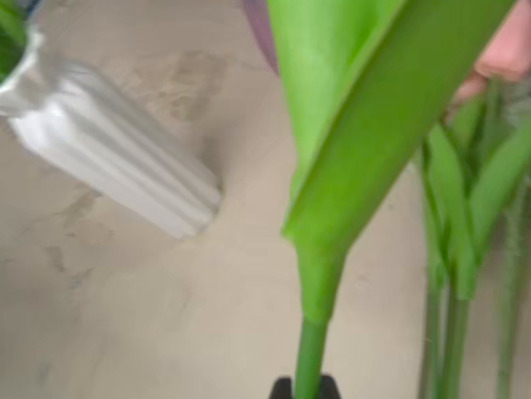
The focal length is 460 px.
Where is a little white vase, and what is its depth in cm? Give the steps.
Location: (76, 122)
Edges: (74, 177), (130, 101)
Size in pixels = √((130 - 74)² + (177 - 101)²) = 94 px
Physical size ≈ 5.7 cm
Depth = focal length · physical size / size in pixels = 460 · 5.7 / 94 = 27.9 cm
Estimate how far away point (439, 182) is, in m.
0.278
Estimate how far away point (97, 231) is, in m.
0.430
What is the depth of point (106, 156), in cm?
29.1
